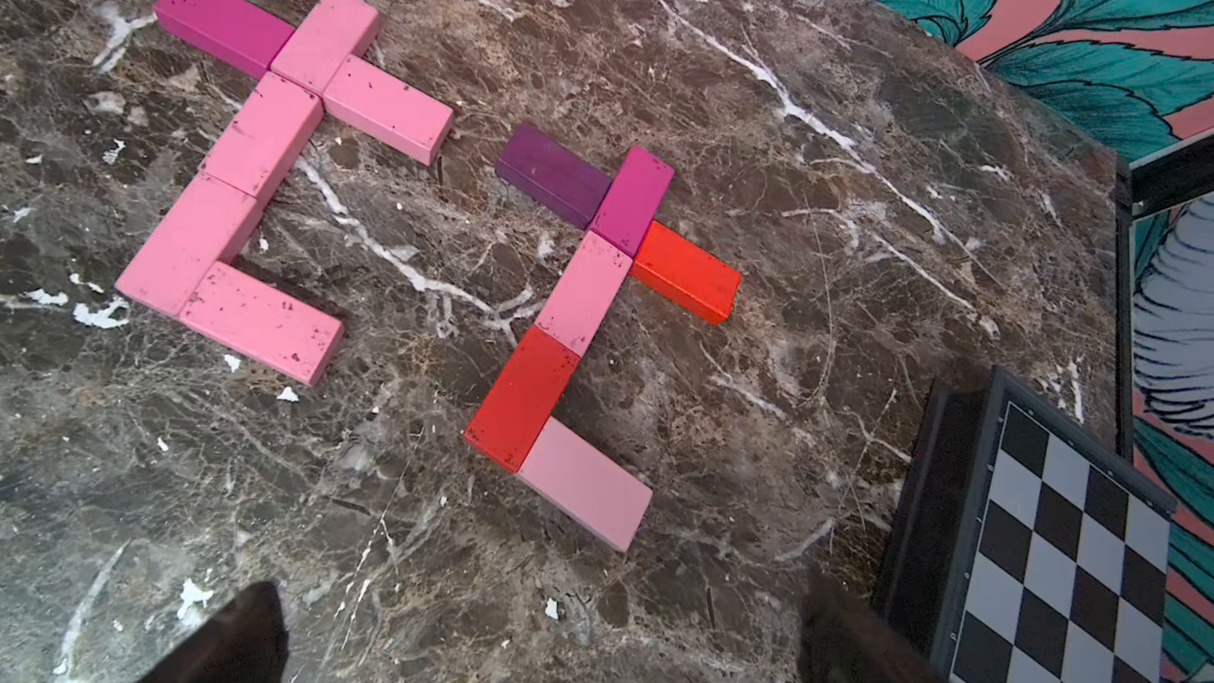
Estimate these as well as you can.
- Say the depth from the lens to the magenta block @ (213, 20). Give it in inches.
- 10.5 in
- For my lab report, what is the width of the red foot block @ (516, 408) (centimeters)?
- 3.0 cm
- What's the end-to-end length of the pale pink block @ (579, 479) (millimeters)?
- 60 mm
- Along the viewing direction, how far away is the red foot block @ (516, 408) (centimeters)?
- 24.9 cm
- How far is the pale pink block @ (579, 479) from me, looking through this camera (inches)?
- 9.7 in
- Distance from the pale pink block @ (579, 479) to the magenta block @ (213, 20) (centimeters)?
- 28.0 cm
